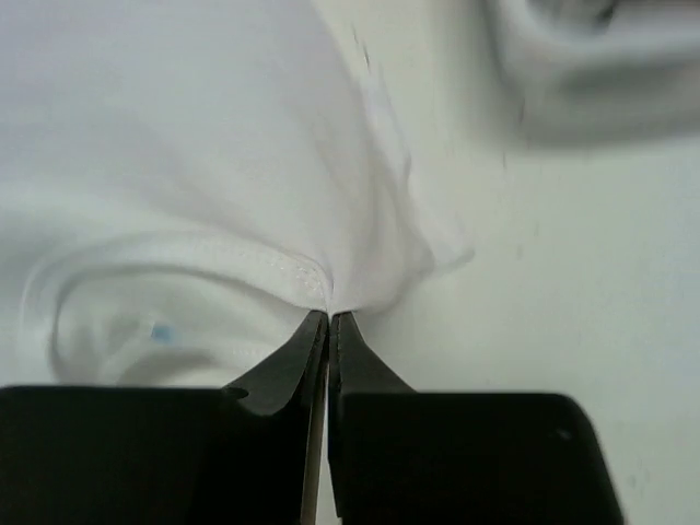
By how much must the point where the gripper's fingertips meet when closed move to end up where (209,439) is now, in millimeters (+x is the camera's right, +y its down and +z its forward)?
(-4, -4, -117)

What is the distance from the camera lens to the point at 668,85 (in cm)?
34.2

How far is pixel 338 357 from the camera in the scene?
97 millimetres

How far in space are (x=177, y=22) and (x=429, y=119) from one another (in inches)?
8.38

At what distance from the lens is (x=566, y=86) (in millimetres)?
335

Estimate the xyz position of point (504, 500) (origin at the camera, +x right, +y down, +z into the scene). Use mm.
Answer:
(11, 16, 29)

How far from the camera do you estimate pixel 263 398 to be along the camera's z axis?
72 mm

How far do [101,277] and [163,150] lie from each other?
99mm

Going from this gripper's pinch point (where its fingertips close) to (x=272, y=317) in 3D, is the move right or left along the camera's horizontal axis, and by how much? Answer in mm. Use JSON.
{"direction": "left", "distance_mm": 42}

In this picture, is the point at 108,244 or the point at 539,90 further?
the point at 539,90

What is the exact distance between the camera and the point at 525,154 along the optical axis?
1.088ft

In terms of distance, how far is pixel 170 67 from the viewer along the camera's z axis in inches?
12.81

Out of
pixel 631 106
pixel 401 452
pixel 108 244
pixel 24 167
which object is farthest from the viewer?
pixel 631 106

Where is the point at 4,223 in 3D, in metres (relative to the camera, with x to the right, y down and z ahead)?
(-0.224, -0.029, 0.274)

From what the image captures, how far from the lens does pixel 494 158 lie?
0.33 meters

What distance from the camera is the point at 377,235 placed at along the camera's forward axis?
31.2cm

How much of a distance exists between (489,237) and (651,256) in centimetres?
12.5

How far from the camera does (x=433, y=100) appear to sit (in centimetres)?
33.6

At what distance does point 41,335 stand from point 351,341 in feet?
0.84

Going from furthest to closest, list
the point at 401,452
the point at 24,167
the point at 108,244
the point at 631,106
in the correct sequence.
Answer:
the point at 631,106, the point at 24,167, the point at 108,244, the point at 401,452

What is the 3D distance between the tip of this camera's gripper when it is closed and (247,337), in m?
0.13

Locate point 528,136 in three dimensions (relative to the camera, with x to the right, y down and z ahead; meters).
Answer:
(0.140, -0.104, 0.334)

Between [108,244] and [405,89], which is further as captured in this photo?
[405,89]

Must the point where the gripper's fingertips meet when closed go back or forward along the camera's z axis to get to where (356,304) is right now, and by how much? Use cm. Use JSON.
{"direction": "forward", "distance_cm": 14.9}

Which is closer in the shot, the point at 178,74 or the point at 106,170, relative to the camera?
the point at 106,170

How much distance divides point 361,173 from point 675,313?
0.843 ft

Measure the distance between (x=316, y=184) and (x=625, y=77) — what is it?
0.870 ft
